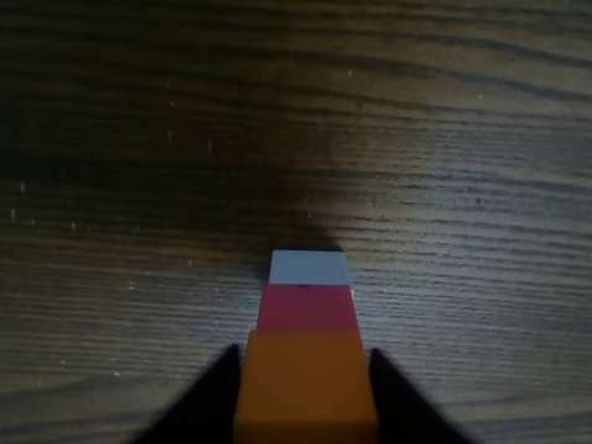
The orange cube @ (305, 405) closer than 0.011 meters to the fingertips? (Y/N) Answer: N
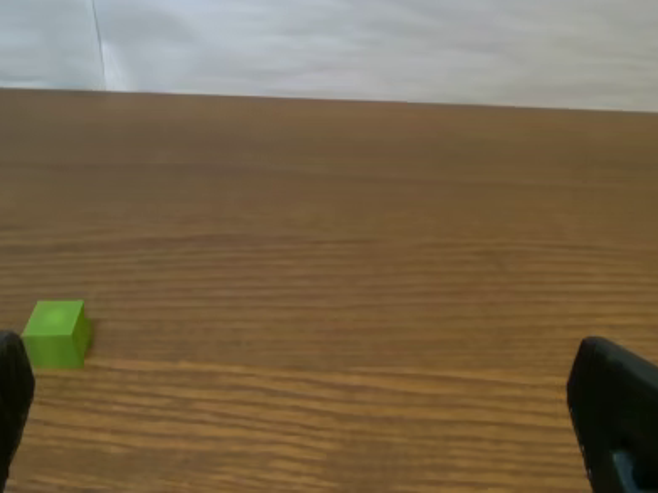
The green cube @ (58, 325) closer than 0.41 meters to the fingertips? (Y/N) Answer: Y
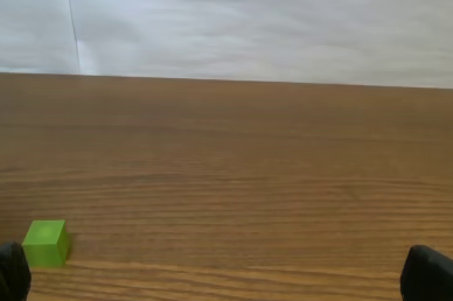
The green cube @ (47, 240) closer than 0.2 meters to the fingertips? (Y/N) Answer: N
